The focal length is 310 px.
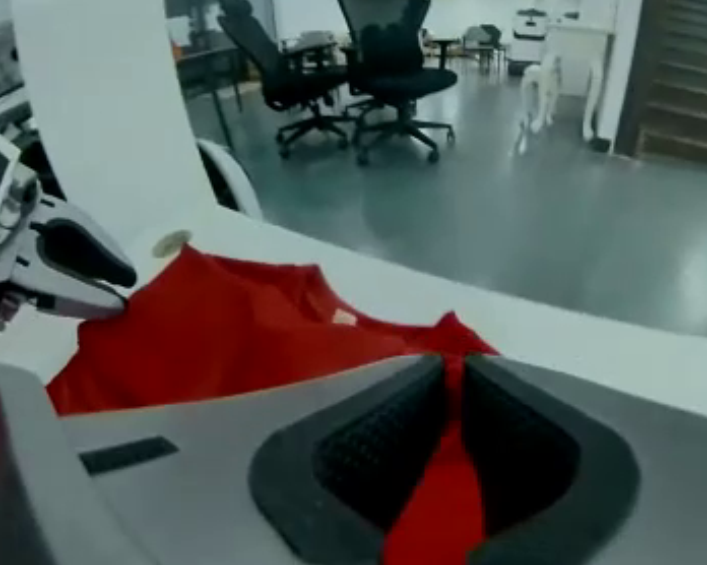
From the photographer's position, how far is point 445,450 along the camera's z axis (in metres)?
0.177

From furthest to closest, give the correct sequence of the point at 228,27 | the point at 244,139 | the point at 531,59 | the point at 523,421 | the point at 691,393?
the point at 531,59
the point at 244,139
the point at 228,27
the point at 691,393
the point at 523,421

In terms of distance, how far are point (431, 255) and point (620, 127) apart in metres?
1.425

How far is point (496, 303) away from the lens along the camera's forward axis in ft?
0.779

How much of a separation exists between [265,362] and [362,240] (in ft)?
3.235

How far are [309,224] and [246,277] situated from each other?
3.438 ft

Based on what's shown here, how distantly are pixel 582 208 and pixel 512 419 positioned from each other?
1353 mm

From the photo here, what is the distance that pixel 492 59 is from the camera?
3.742 meters

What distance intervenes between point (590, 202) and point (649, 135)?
894 millimetres

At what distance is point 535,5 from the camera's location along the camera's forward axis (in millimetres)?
3325

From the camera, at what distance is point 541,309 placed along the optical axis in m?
0.221

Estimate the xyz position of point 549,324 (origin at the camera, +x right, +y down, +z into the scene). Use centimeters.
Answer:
(14.8, 4.0, 21.0)

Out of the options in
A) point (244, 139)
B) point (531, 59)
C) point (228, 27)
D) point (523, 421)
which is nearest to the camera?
point (523, 421)

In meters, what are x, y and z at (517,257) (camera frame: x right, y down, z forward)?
(0.552, -0.069, 0.950)

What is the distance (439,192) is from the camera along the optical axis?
4.325 ft

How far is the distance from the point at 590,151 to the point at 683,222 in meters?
0.786

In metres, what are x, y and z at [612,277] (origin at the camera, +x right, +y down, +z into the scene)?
(0.819, 0.028, 0.769)

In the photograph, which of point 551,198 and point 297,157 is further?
point 297,157

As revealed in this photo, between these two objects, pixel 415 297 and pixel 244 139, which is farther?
pixel 244 139

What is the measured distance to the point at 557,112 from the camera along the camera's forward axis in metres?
1.882

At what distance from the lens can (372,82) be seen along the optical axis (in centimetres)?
131.6

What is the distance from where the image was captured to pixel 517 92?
2.513 metres
